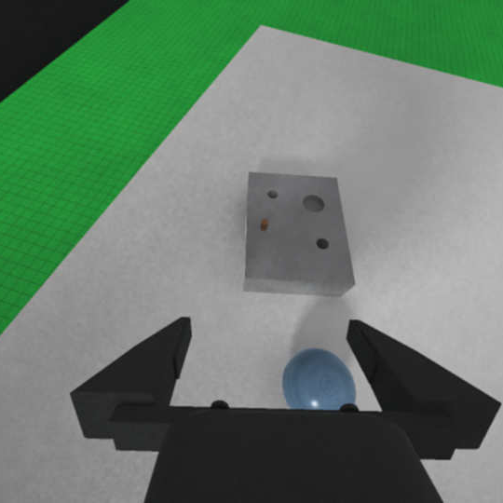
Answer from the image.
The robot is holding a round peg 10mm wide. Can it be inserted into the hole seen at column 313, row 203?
Yes
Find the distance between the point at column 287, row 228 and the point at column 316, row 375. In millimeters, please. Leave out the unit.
97
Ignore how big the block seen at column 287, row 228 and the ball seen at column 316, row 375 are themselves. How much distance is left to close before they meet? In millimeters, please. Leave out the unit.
40
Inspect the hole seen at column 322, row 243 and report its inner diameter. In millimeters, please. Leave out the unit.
9
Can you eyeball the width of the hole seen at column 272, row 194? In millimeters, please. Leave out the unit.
8
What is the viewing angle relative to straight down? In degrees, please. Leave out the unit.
28
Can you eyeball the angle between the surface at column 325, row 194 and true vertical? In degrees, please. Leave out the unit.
89
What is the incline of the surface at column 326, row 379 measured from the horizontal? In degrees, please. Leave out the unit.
9
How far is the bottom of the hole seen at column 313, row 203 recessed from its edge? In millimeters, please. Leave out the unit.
6
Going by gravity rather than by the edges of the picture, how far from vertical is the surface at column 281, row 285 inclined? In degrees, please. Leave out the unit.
0
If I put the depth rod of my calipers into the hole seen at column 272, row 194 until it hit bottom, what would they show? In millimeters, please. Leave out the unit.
7
